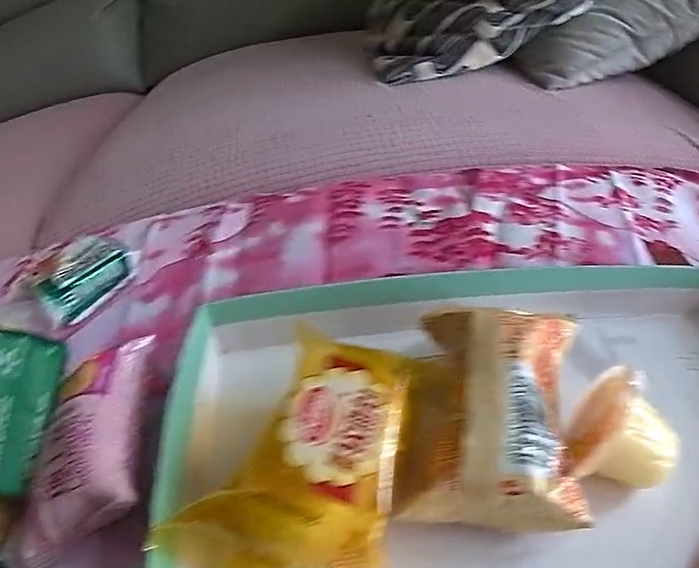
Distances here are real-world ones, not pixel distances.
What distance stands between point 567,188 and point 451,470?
28.0cm

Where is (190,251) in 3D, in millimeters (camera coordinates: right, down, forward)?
(-103, -24, 344)

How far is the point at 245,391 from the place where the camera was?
0.237 meters

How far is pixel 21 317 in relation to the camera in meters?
0.269

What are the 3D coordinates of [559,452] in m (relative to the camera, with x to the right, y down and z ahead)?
(0.070, 0.053, 0.162)

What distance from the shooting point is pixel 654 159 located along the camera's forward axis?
0.430 metres

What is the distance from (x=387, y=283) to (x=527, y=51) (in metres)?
0.418

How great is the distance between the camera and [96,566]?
0.174m

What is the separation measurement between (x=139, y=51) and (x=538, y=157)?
0.780m

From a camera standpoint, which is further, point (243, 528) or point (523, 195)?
point (523, 195)

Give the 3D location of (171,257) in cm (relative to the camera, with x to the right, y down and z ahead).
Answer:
(-11.5, -2.1, 34.0)

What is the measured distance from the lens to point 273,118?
49.4cm

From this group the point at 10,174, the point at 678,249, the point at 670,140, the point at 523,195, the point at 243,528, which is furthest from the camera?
the point at 10,174

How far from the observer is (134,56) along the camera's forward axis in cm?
88.0

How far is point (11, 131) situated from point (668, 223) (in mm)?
916

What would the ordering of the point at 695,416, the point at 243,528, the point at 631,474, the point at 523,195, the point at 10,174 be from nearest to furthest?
the point at 243,528 < the point at 631,474 < the point at 695,416 < the point at 523,195 < the point at 10,174

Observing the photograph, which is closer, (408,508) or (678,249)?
(408,508)

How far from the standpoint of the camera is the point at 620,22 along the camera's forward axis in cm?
48.8

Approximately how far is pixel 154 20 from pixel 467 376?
0.940m

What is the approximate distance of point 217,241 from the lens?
1.142 feet

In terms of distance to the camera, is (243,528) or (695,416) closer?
(243,528)

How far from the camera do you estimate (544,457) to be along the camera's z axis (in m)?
0.159

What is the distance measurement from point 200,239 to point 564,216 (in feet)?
0.794
